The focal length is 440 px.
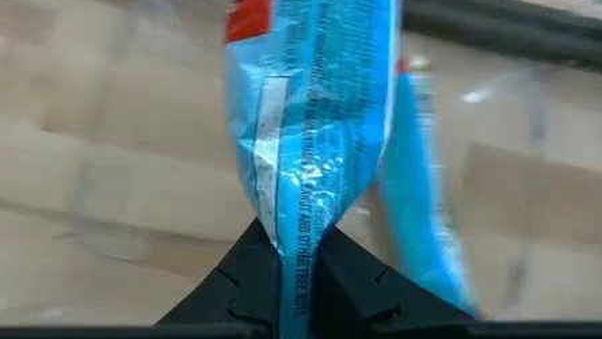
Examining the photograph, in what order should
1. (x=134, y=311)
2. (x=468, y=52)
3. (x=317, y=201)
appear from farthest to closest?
(x=468, y=52), (x=134, y=311), (x=317, y=201)

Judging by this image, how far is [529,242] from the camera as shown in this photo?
238mm

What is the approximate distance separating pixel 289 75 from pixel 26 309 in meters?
0.198

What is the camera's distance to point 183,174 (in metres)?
0.222

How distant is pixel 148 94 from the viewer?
22.4cm

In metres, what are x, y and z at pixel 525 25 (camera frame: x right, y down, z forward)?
(0.126, -0.082, 0.259)

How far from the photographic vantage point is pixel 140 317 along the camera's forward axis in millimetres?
210

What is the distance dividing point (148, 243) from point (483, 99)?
19.2 centimetres

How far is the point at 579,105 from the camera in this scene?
25.3 centimetres

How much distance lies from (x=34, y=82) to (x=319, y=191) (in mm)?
202

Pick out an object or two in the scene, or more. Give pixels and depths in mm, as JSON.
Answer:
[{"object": "blue granola bar", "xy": [312, 82], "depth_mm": 87}]

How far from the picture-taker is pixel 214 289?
6.7cm

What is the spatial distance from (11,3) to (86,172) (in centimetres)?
10.3

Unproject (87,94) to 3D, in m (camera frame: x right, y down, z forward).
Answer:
(-0.112, -0.040, 0.220)

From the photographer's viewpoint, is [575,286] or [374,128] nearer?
[374,128]

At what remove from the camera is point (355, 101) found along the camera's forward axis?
89mm

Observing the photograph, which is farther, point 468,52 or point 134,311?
point 468,52

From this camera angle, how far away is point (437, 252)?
22.7cm
